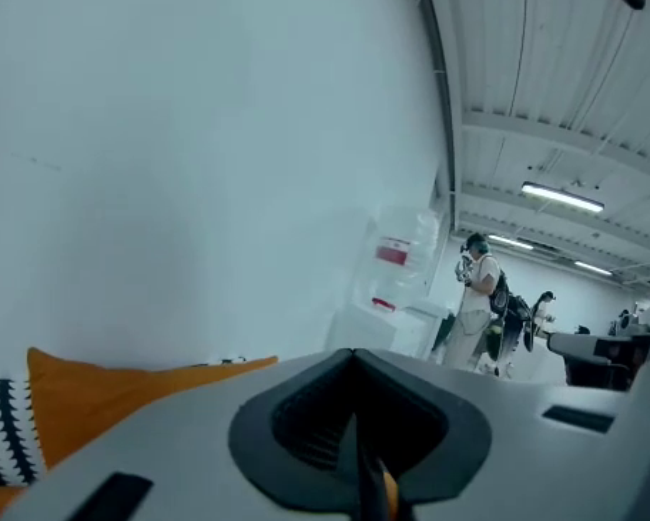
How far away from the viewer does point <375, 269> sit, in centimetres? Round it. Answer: 94
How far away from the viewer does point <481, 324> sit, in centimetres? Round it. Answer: 159
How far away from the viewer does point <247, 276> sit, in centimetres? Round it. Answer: 59
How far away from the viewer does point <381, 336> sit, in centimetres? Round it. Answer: 83
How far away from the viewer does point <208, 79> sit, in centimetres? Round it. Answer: 33
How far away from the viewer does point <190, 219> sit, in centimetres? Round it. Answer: 42
